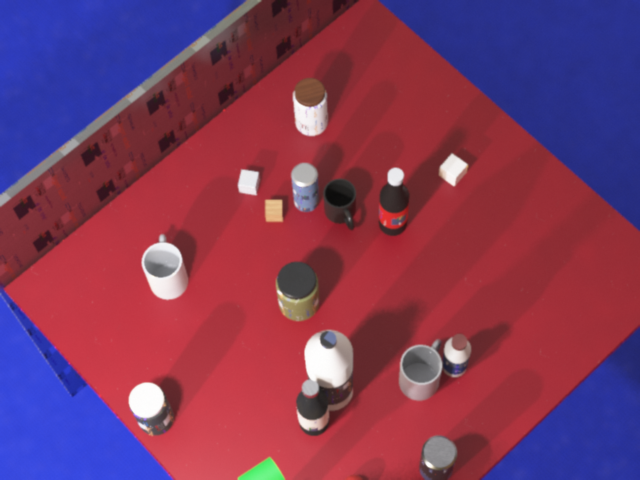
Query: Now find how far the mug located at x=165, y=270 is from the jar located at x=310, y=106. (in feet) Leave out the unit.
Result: 1.5
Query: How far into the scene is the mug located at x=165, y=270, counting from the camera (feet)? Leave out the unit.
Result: 9.1
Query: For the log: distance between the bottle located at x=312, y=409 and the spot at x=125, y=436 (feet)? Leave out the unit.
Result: 3.6
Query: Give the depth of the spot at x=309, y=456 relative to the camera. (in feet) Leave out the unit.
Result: 8.6
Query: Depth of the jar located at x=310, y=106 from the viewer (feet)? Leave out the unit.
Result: 9.1
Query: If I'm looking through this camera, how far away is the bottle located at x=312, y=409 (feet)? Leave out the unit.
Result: 8.2
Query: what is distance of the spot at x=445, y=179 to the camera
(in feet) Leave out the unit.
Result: 9.3
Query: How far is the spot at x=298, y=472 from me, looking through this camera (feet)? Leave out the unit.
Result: 8.5
